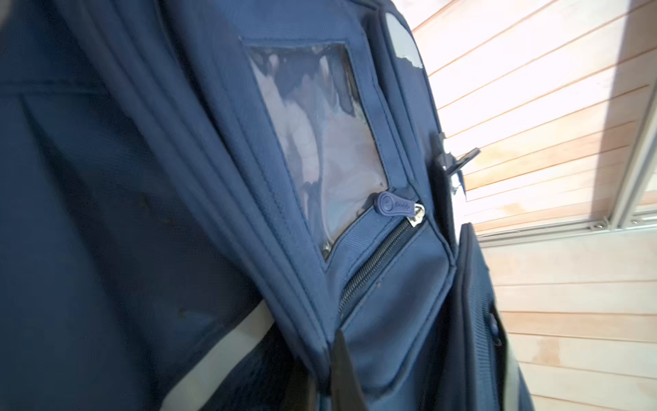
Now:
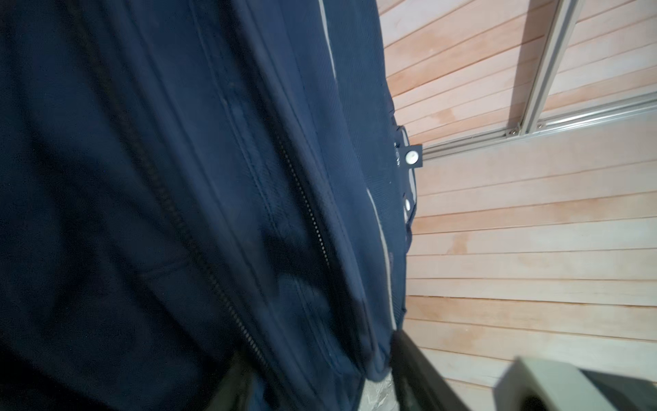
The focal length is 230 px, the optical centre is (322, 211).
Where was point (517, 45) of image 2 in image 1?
[594, 154]
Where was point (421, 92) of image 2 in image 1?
[485, 191]
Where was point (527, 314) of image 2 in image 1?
out of view
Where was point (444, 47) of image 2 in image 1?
[510, 157]
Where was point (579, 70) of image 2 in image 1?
out of view
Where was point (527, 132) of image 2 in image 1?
[618, 226]
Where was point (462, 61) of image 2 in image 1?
[531, 167]
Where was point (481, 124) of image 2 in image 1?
[557, 215]
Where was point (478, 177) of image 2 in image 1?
[561, 271]
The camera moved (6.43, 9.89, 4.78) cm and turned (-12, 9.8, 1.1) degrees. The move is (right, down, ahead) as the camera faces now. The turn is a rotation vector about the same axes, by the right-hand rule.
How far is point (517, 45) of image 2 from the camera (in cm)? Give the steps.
In image 1: (594, 154)
Lens distortion: small, but non-square pixels can throw off triangulation
Estimated depth ≈ 48.3 cm
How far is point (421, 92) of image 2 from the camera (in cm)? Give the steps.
In image 1: (485, 191)
Lens distortion: small, but non-square pixels can throw off triangulation
Estimated depth ≈ 59.7 cm
